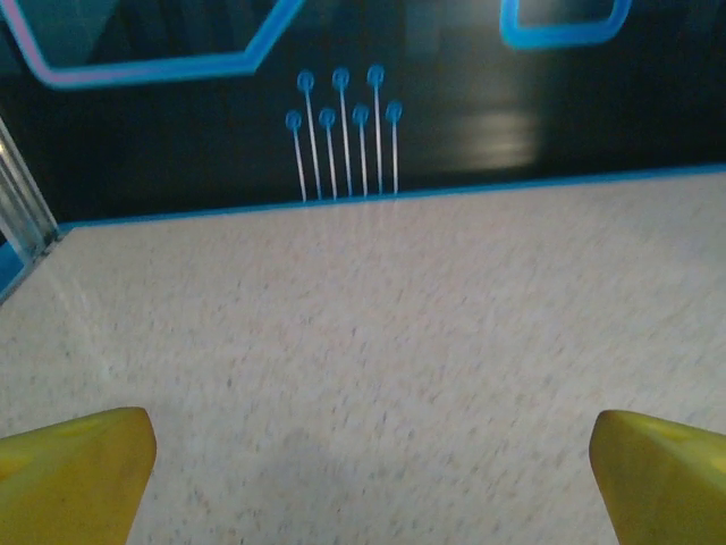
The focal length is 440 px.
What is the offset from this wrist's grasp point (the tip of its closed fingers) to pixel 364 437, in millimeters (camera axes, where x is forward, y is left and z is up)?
(167, 0, -63)

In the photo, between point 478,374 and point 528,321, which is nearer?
point 478,374

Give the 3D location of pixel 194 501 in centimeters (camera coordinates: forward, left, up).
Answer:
(23.5, 9.0, -12.3)

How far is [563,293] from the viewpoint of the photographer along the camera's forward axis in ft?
1.16

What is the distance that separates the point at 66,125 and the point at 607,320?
0.56 m

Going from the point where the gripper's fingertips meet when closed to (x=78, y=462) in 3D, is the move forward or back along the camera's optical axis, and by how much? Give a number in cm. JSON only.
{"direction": "back", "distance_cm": 2.2}

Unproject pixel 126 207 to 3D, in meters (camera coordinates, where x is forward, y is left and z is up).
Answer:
(0.530, 0.286, 0.078)

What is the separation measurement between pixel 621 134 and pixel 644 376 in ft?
1.16

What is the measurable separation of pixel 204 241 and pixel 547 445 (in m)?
0.36

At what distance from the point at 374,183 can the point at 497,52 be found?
191mm

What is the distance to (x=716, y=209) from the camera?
1.451ft

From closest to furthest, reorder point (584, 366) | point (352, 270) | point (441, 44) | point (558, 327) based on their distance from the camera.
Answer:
point (584, 366) → point (558, 327) → point (352, 270) → point (441, 44)

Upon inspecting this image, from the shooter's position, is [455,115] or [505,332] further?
[455,115]

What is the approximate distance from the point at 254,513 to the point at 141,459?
0.16 meters

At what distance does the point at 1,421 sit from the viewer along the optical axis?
285mm

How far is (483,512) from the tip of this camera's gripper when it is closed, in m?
0.17

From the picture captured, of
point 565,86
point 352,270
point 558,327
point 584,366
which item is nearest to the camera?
point 584,366

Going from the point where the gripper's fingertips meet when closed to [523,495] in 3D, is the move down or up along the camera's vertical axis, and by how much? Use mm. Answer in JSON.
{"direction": "down", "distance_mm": 81}

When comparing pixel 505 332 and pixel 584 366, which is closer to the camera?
pixel 584 366

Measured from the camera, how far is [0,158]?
464mm

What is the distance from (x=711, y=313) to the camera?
0.32m

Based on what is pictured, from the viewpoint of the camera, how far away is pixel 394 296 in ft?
1.19

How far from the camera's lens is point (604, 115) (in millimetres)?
504

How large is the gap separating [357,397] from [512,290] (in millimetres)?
161

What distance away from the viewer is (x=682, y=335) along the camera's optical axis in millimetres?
308

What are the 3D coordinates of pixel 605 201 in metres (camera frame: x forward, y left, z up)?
(0.469, -0.259, 0.075)

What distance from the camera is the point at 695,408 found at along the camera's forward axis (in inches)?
10.26
